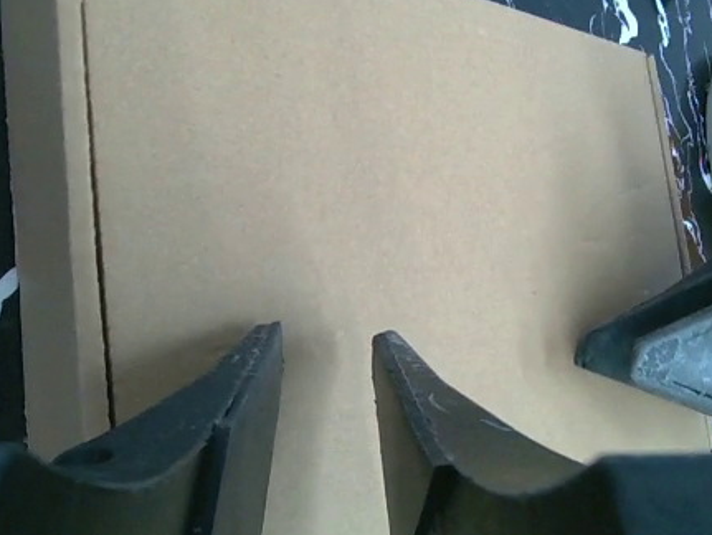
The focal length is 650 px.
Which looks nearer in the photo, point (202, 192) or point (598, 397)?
point (202, 192)

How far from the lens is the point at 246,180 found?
0.501 ft

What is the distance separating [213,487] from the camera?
0.080 m

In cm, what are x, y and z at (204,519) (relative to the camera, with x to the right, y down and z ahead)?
(-1.8, 3.1, 7.7)

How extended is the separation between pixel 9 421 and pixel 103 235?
0.074 meters

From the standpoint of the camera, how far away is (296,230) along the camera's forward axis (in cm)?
16.0

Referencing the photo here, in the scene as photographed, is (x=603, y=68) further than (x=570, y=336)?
Yes

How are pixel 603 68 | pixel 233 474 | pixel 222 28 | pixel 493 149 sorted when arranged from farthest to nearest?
pixel 603 68, pixel 493 149, pixel 222 28, pixel 233 474

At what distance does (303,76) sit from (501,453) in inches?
4.66

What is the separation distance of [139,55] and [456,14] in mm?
113

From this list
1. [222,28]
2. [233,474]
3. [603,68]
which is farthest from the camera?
[603,68]

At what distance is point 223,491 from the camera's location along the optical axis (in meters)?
0.083

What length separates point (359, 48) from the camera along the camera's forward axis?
0.595 feet

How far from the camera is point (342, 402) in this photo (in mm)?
163

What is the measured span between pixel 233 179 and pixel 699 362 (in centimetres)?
15.1

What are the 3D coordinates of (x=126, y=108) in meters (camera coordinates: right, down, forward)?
(-0.049, -0.034, 0.136)

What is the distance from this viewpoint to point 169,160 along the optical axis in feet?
0.461

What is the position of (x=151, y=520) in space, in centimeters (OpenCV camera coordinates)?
(-1.9, 2.4, 6.0)

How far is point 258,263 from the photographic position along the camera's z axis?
5.98 inches

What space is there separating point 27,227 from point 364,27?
0.107 metres

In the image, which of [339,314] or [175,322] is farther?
[339,314]

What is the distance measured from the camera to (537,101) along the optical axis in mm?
232
